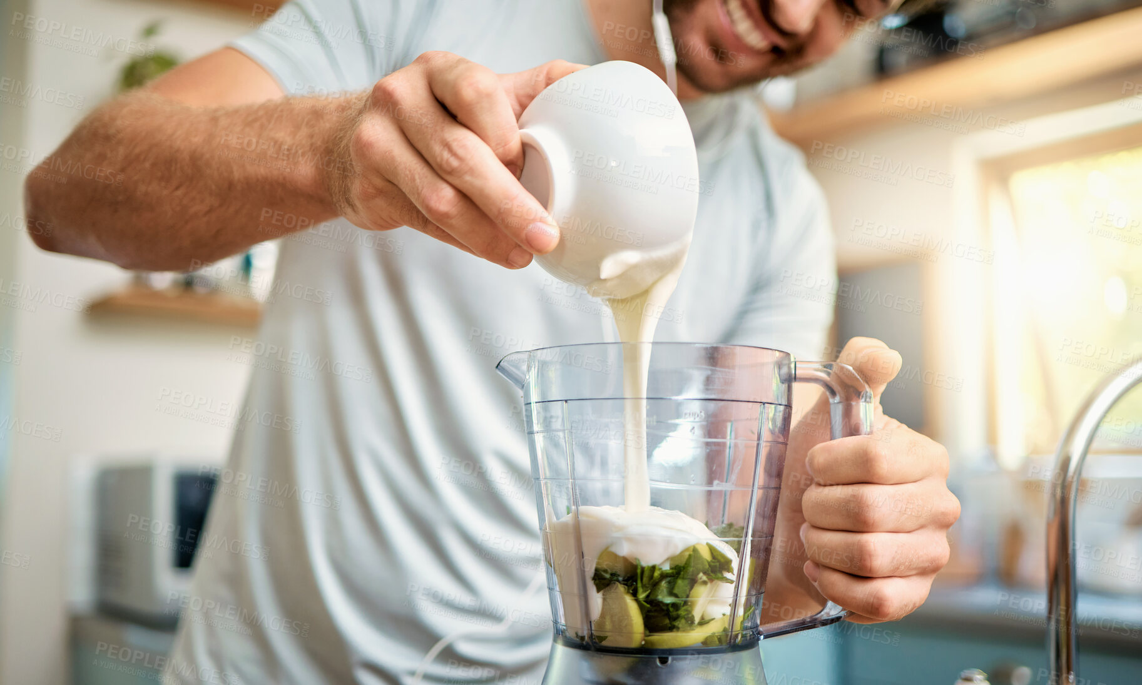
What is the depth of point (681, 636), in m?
0.44
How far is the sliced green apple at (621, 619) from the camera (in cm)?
44.5
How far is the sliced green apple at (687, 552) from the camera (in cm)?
44.8
